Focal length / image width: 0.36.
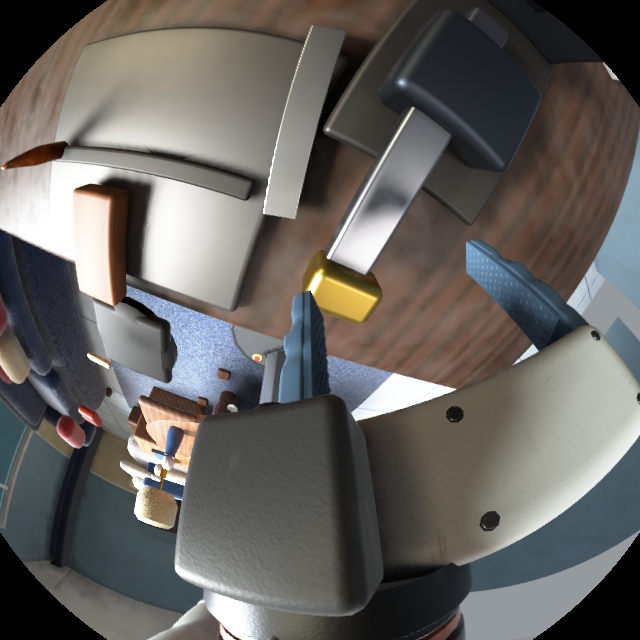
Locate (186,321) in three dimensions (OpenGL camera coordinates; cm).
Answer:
(-80.5, -0.9, -123.7)

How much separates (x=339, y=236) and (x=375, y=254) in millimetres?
28

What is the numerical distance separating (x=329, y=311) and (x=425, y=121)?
14.6 centimetres

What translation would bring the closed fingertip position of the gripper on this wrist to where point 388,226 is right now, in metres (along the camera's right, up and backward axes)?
(0.046, 0.052, -0.004)

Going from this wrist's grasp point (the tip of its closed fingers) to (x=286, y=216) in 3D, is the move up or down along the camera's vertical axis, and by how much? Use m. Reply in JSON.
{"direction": "up", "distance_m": 0.076}

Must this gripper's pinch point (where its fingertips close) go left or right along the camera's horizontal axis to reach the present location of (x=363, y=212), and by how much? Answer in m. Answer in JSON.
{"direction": "right", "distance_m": 0.029}

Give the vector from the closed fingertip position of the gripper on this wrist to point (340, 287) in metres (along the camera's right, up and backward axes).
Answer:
(0.014, 0.011, -0.012)

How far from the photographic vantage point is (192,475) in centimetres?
3.0

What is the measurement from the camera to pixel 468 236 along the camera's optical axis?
0.207 m

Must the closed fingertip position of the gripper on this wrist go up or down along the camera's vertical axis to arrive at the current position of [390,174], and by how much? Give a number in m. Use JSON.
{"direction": "up", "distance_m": 0.080}

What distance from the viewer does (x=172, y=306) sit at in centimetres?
116.5

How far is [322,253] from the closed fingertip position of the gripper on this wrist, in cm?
4.4

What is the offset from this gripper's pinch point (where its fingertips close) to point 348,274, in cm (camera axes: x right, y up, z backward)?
(2.0, 2.0, -1.3)

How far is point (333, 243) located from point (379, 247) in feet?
0.104

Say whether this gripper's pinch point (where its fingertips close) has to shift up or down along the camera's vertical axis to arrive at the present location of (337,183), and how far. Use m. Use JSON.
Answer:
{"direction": "up", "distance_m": 0.110}

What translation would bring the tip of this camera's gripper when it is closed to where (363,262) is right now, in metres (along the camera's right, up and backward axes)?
(0.031, 0.030, -0.020)

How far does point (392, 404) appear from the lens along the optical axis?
1.910m

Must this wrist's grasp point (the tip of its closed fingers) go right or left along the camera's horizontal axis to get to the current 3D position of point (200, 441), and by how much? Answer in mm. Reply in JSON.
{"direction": "left", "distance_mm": 22}

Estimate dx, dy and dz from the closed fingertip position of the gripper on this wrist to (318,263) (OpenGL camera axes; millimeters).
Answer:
(0, 27, -12)

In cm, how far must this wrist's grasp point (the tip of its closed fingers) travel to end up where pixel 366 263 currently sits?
5.0
